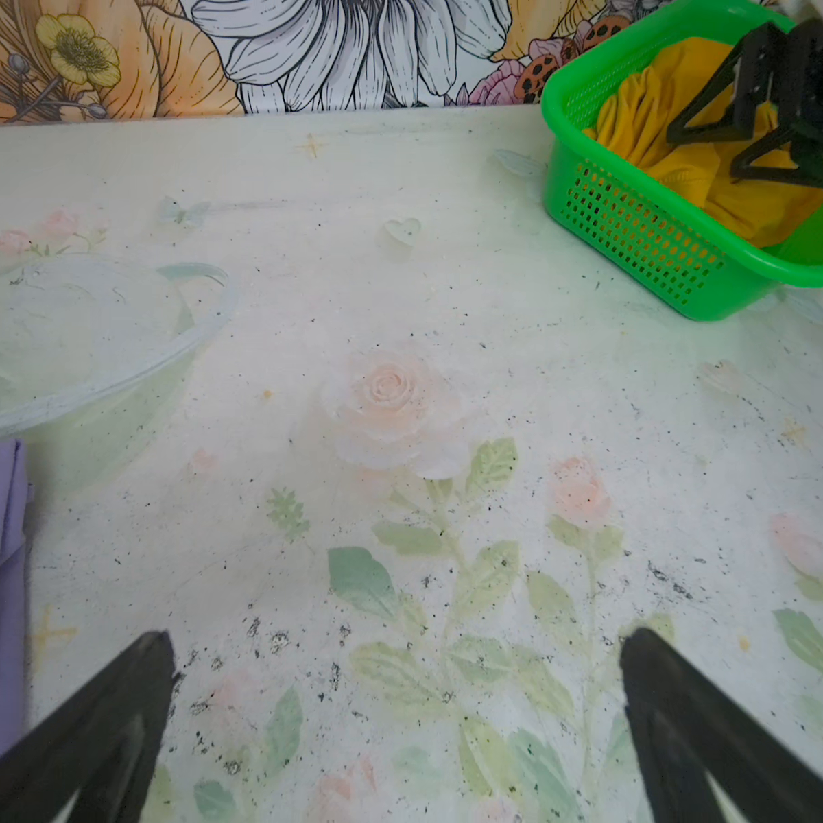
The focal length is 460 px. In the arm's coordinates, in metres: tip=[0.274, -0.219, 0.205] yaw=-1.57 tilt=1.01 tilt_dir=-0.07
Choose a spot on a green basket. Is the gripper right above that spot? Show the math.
Green basket: at (629, 215)
Spot straight below the gripper: (355, 685)
Error right in the image ≈ 0.207 m
Error up in the image ≈ 0.307 m
Image right, in the arm's axes = (cos(yaw), sin(yaw)) = (cos(-1.57), sin(-1.57)) = (0.001, -1.000)
Image up, in the arm's axes = (-sin(yaw), cos(yaw)) = (1.000, 0.001)
Move = error right × image right + error up × image up = 0.207 × (0.001, -1.000) + 0.307 × (1.000, 0.001) = (0.307, -0.207) m
Target = tip + move = (0.274, -0.219) + (0.307, -0.207) = (0.581, -0.426) m
Distance to move = √(0.307² + (-0.207)²) = 0.370 m
Lined up (within 0.02 m)? 0.370 ≥ 0.02, so no
